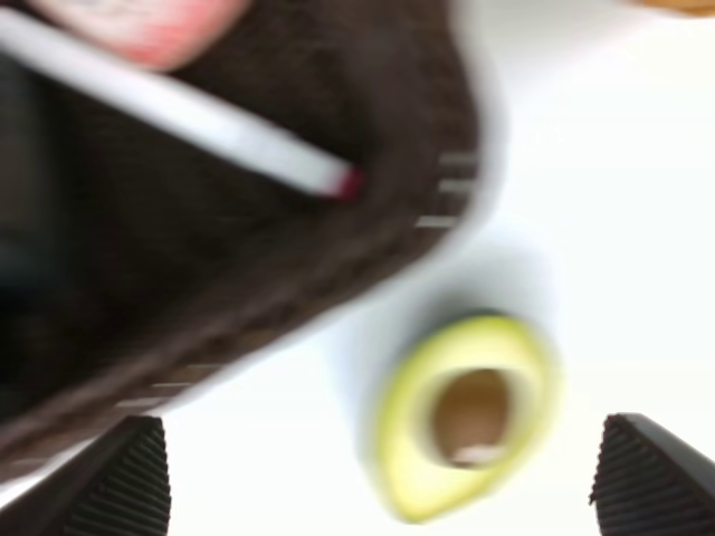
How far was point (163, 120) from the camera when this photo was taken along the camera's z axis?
9.60 inches

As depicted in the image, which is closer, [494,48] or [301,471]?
[494,48]

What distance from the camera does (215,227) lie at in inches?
10.00

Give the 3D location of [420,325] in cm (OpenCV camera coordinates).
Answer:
(2.3, 2.2, 27.7)

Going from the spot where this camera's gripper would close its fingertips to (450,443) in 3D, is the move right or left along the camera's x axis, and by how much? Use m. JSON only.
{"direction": "right", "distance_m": 0.027}

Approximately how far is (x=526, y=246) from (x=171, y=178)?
0.139m

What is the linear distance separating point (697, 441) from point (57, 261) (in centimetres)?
26.3

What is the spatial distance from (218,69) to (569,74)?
0.129 metres

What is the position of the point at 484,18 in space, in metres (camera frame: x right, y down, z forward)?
(0.044, -0.094, 0.252)

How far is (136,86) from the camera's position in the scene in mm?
241

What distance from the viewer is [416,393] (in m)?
0.238

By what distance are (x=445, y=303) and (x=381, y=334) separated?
29mm

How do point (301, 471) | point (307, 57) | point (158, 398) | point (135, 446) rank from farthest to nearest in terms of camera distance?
1. point (301, 471)
2. point (307, 57)
3. point (158, 398)
4. point (135, 446)

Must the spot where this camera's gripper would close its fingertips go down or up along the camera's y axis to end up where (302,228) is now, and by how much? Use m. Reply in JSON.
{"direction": "up", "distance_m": 0.046}

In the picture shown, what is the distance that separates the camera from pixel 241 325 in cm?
18.6

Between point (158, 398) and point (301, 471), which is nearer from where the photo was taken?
point (158, 398)

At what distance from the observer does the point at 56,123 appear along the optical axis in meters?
0.244

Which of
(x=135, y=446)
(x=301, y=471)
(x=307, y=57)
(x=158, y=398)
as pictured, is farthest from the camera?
(x=301, y=471)

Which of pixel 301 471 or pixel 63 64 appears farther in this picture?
pixel 301 471

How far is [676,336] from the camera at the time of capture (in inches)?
10.76

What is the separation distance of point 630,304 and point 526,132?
3.15 inches

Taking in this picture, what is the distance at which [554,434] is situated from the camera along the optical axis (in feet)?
0.931

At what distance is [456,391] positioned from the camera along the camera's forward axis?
234 millimetres

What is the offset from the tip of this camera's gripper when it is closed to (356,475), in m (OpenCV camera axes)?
(-0.007, 0.057, 0.168)

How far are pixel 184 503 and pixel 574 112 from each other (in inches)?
8.97

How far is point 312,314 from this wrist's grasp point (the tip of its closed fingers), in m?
0.067

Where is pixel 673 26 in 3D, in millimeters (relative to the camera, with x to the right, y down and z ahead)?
(112, -90, 249)
